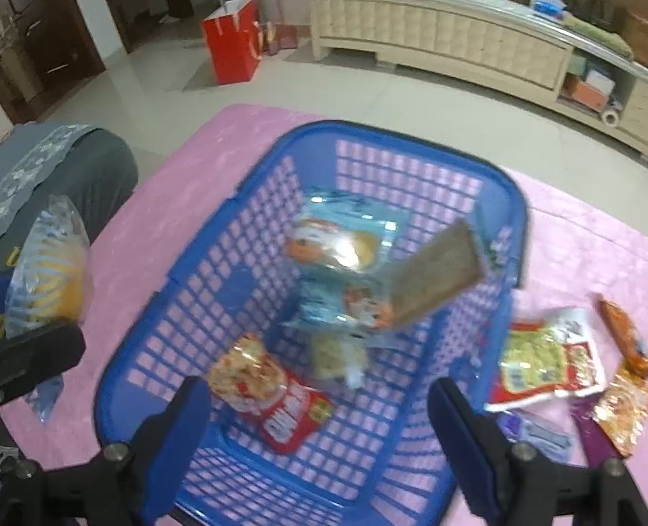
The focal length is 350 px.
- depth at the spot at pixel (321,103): 125.8 cm
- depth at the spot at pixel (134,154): 122.4 cm
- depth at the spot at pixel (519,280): 16.3 cm
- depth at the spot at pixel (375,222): 24.9 cm
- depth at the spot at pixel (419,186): 24.8 cm
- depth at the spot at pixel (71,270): 9.2 cm
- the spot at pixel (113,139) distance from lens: 60.0 cm
